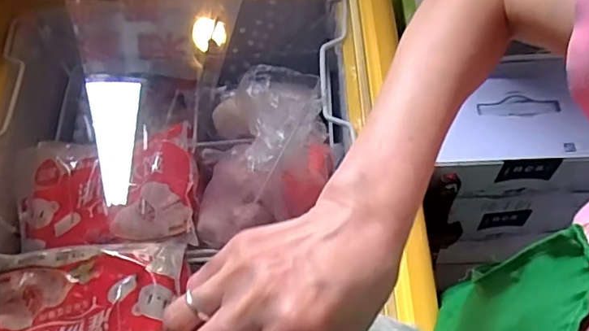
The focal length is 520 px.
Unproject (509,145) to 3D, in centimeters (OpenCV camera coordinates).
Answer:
(27.9, -2.5, 68.1)

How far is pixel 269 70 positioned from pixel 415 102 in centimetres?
35.9

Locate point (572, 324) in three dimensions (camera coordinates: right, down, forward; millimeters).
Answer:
(114, 65, 216)

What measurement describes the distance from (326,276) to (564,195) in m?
0.631

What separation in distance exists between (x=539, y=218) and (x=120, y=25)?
0.971 meters

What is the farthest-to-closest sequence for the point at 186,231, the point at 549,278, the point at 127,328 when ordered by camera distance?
the point at 186,231
the point at 127,328
the point at 549,278

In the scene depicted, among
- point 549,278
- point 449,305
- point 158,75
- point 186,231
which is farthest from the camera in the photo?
point 158,75

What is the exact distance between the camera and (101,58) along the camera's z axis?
137.2 cm

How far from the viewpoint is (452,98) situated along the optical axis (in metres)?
0.312

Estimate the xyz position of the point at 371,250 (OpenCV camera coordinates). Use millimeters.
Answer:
(39, 43, 267)

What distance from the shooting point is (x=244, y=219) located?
705 millimetres

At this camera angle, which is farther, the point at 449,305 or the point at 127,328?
the point at 127,328

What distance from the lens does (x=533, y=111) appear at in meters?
0.716

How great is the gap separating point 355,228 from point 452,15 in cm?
15.6

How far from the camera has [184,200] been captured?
717 millimetres

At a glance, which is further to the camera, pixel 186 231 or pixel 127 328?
pixel 186 231

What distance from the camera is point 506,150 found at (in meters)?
0.677

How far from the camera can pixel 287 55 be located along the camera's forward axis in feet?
3.116

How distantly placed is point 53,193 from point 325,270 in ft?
1.916

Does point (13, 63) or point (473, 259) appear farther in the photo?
point (473, 259)

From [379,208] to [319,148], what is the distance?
1.531 ft

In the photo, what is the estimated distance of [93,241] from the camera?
674 millimetres

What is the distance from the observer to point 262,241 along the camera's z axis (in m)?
0.264
